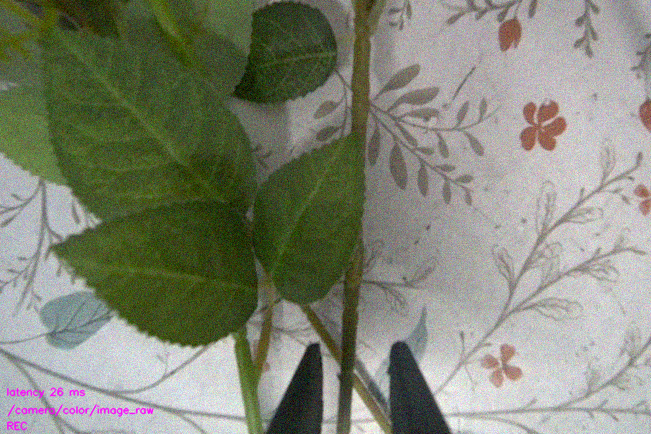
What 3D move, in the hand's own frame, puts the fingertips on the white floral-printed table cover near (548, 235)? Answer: right: 6.8 centimetres, then up: 1.8 centimetres, then forward: 3.2 centimetres
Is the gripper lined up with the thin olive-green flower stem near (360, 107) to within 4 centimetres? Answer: no
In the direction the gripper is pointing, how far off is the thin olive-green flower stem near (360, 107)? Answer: about 4.8 centimetres
